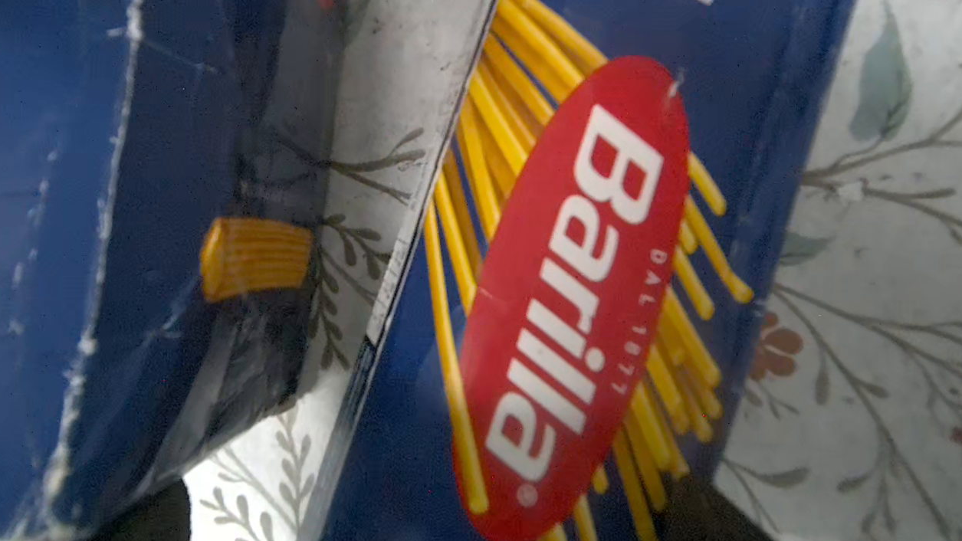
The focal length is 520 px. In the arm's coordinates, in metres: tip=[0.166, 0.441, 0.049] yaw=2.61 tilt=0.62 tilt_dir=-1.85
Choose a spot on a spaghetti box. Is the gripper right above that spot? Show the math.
Spaghetti box: pixel (579, 237)
Where the gripper would land: (423, 503)
Gap right in the image ~ 0.028 m
Gap up in the image ~ 0.045 m
Image right, in the arm's axes = (cos(yaw), sin(yaw)) = (cos(2.61), sin(2.61)) = (-0.862, 0.507)
Image up, in the arm's axes = (-sin(yaw), cos(yaw)) = (-0.507, -0.862)
Move = gap right * image right + gap up * image up = 0.028 * (-0.862, 0.507) + 0.045 * (-0.507, -0.862) = (-0.047, -0.025) m
Target = tip + move = (0.166, 0.441) + (-0.047, -0.025) = (0.119, 0.416) m
Length of the move = sqrt((-0.047)**2 + (-0.025)**2) = 0.053 m
Lined up (within 0.02 m)? 0.053 >= 0.02, so no
